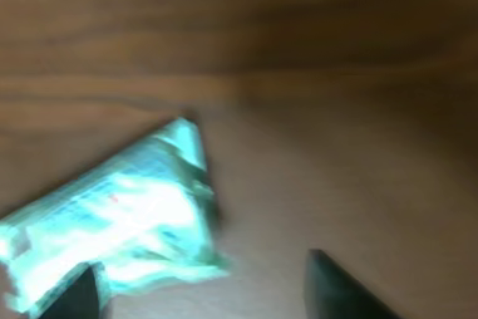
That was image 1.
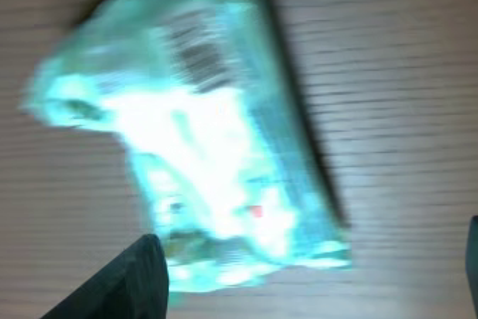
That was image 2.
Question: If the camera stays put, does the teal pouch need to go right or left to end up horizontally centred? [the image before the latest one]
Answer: Right

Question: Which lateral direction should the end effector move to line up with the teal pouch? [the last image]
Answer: Left

